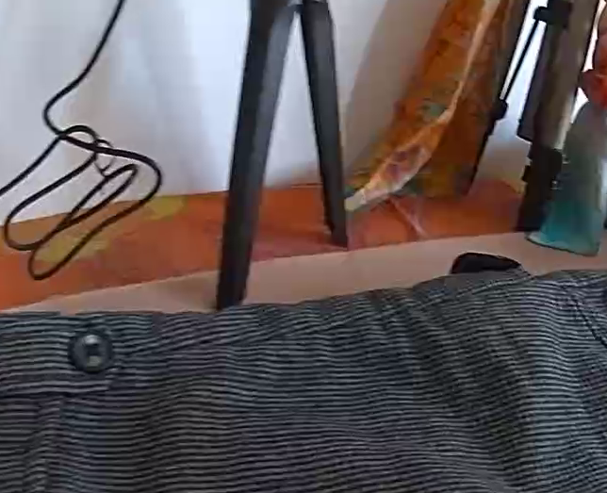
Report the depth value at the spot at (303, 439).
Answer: 19.6 centimetres
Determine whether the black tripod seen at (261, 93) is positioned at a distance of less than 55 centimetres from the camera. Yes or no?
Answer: yes
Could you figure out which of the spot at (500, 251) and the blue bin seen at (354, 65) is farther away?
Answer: no blue bin in view
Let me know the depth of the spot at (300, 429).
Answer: 20.1 centimetres
